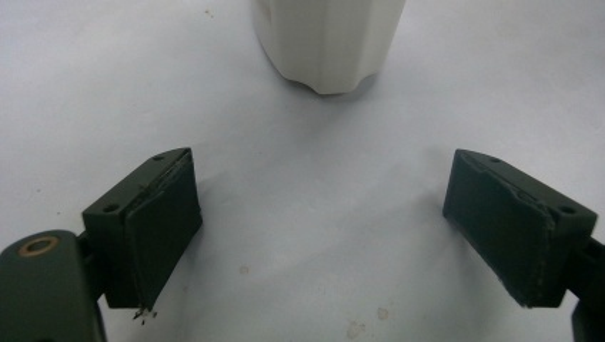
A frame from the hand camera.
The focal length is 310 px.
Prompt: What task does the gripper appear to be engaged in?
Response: The open gripper appears to be positioned near a pale object on the surface, possibly to grasp it, although the exact task is not certain.

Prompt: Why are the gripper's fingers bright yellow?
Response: The gripper's fingers are not bright yellow; they are a dark, nearly black colour.

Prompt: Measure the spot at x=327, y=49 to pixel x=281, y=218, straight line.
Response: 5.7 centimetres

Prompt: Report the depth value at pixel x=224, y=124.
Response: 11.5 centimetres

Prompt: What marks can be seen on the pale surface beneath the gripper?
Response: The pale surface bears a few small brownish spots and stains.

